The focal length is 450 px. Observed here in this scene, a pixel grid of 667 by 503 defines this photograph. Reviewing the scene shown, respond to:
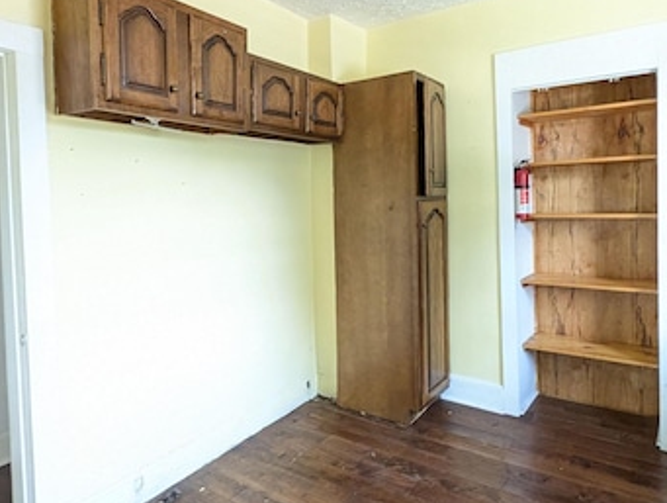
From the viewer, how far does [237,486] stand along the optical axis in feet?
7.82

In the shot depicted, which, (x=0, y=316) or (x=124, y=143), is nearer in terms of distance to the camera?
(x=124, y=143)

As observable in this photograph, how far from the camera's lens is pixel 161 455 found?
2.35 meters

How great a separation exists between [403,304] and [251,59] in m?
1.60

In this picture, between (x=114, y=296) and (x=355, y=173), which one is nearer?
(x=114, y=296)

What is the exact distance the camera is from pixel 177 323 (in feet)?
7.82

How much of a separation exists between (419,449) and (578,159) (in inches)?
76.6

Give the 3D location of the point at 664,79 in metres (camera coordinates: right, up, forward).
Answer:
(1.72, 0.90, 2.15)

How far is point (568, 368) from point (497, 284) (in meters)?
0.81

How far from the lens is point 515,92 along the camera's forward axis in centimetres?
268

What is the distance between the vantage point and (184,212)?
2.36 m

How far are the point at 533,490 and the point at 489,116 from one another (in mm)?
2034

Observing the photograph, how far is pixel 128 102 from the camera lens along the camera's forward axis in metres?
1.68

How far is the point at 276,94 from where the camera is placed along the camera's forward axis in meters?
2.30

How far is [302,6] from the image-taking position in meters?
2.74

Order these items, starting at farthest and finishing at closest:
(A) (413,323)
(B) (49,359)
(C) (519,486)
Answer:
(A) (413,323) > (C) (519,486) > (B) (49,359)

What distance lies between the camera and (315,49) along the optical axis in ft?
9.69

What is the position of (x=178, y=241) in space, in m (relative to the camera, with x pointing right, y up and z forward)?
(-0.77, 0.08, 2.34)

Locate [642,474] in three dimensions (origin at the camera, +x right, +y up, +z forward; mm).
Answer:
(1513, -1054, 2261)

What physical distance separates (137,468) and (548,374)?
2533mm

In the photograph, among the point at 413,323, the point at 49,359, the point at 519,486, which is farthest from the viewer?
the point at 413,323

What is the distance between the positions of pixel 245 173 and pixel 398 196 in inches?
35.9

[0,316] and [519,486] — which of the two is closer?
[519,486]
